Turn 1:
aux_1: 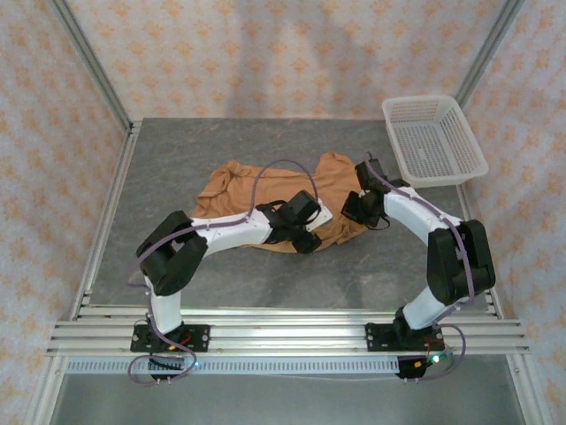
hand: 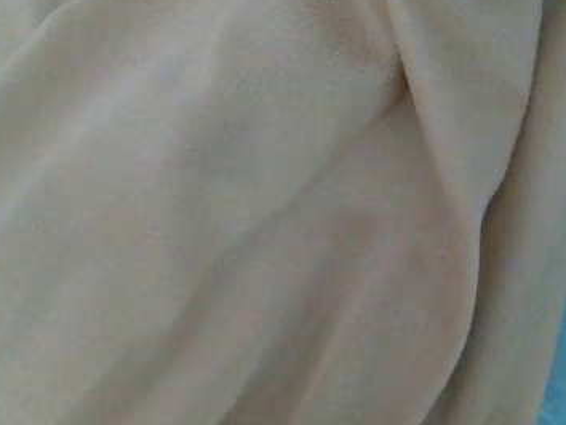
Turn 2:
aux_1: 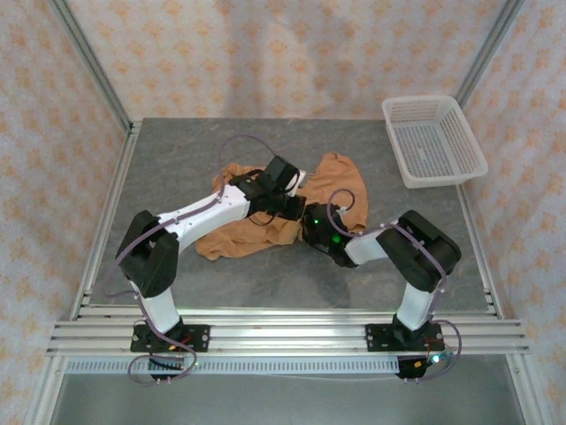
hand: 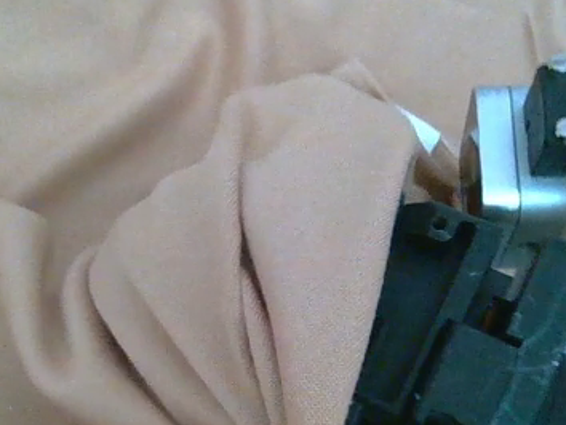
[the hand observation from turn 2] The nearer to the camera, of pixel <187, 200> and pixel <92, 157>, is pixel <187, 200>.
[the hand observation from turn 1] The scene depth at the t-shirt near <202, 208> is 11 cm.
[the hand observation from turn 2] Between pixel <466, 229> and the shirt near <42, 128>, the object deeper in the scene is the shirt near <42, 128>.
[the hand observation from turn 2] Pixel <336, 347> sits 9 cm from the camera.
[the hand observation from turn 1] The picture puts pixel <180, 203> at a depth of 11 cm.
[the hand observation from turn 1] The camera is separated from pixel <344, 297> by 12 cm.
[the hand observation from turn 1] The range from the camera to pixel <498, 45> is 12 cm.
